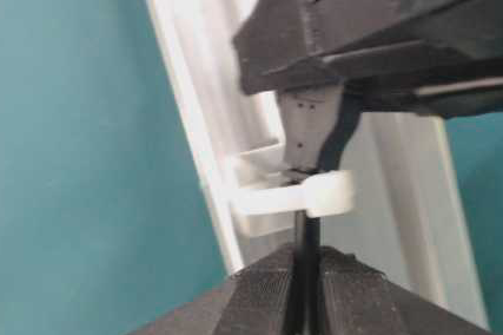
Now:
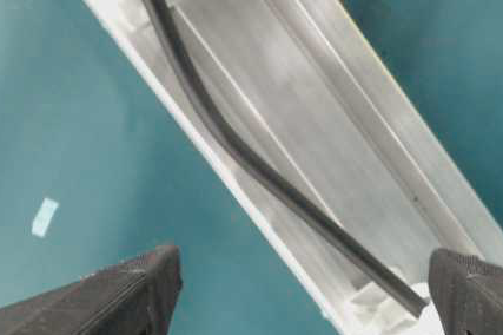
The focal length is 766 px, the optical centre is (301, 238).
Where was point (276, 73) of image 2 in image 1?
hidden
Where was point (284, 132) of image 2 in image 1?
out of view
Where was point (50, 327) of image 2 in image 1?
on the gripper
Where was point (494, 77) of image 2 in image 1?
out of view
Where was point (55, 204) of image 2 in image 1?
out of view
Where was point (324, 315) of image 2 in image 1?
out of view
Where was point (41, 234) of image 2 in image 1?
out of view
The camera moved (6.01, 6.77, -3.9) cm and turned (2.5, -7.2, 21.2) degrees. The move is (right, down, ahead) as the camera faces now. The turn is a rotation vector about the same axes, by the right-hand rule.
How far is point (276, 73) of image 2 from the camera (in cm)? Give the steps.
Same point in image 1: hidden, so can't triangulate
Depth ≈ 23.5 cm
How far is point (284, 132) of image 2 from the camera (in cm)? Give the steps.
Same point in image 1: out of view, so can't triangulate
Depth ≈ 23.5 cm
